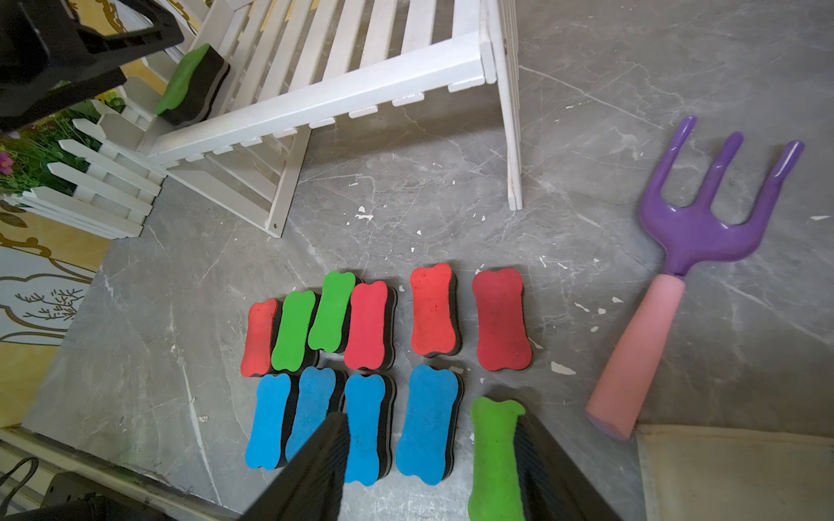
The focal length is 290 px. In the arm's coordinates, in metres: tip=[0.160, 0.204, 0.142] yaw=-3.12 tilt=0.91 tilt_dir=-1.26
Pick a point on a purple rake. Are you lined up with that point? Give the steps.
Purple rake: pixel (703, 226)
Spot straight below the gripper: (489, 412)
Error right in the image ≈ 0.154 m
Error up in the image ≈ 0.112 m
Image right, in the arm's axes = (cos(yaw), sin(yaw)) = (cos(-3.12), sin(-3.12)) = (-1.000, -0.022)
Image up, in the arm's axes = (-sin(yaw), cos(yaw)) = (0.022, -1.000)
Move = error right × image right + error up × image up = 0.154 × (-1.000, -0.022) + 0.112 × (0.022, -1.000) = (-0.152, -0.115) m
Goal = tip + move = (0.160, 0.204) + (-0.152, -0.115) = (0.008, 0.089) m
Distance to move = √((-0.152)² + (-0.115)²) = 0.191 m
Lined up (within 0.02 m)? 0.191 ≥ 0.02, so no
